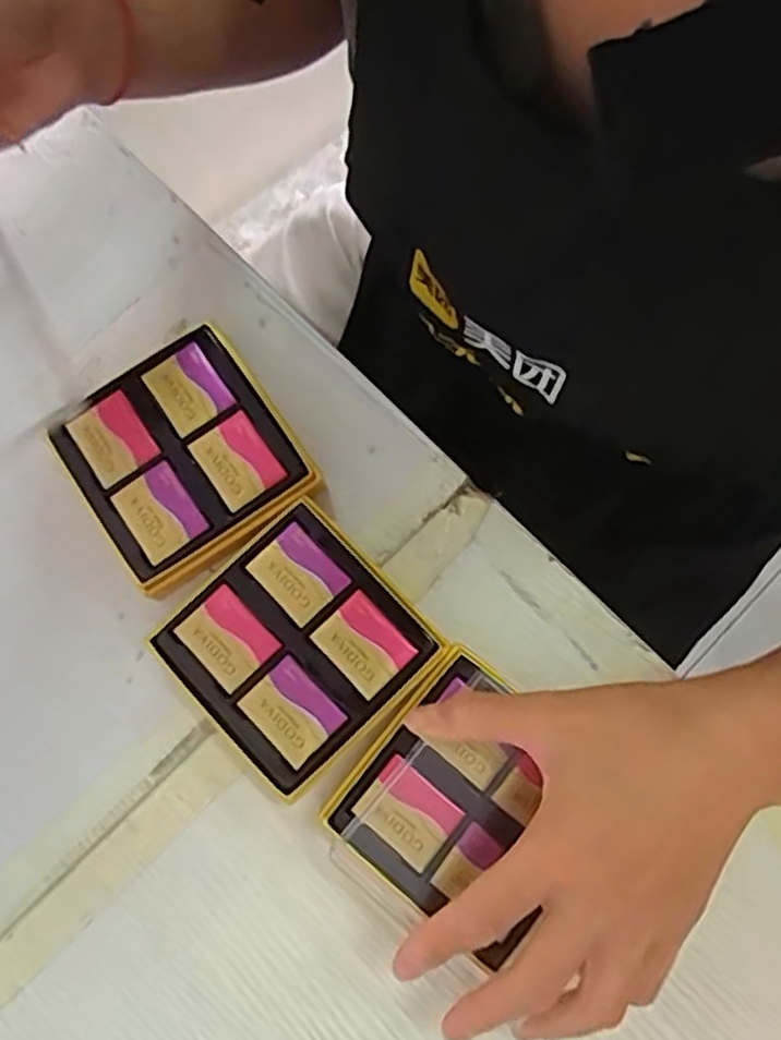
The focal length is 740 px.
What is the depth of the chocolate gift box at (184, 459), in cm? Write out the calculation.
Opposite edges: (93, 515), (268, 400)
Physical span ≈ 10.1 cm
Apparent span = sqrt((268 - 93)^2 + (515 - 400)^2) = 209 px
Depth = focal length * physical span / apparent span = 740 * 10.1 / 209 = 35.8 cm
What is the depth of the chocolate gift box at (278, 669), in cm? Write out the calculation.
Opposite edges: (214, 724), (377, 572)
Physical span ≈ 10.2 cm
Apparent span = sqrt((377 - 214)^2 + (724 - 572)^2) = 223 px
Depth = focal length * physical span / apparent span = 740 * 10.2 / 223 = 33.8 cm
